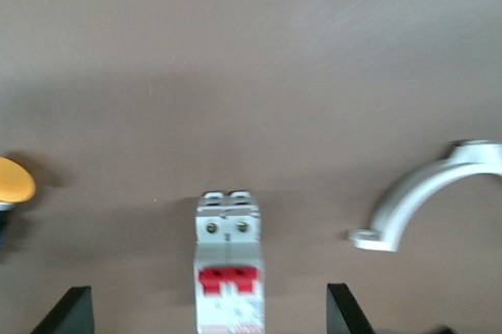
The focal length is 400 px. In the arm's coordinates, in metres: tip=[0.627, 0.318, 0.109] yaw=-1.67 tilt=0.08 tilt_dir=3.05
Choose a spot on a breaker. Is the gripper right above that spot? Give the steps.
Breaker: pixel (229, 264)
Spot straight below the gripper: (215, 233)
Gap right in the image ≈ 0.008 m
Gap up in the image ≈ -0.009 m
Image right, in the arm's axes = (cos(yaw), sin(yaw)) = (cos(-1.67), sin(-1.67)) = (-0.099, -0.995)
Image up, in the arm's axes = (-sin(yaw), cos(yaw)) = (0.995, -0.099)
Move = gap right × image right + gap up × image up = 0.008 × (-0.099, -0.995) + (-0.009) × (0.995, -0.099) = (-0.010, -0.007) m
Goal = tip + move = (0.627, 0.318) + (-0.010, -0.007) = (0.617, 0.311) m
Length of the move = √((-0.010)² + (-0.007)²) = 0.012 m
Lined up (within 0.02 m)? 0.012 < 0.02, so yes
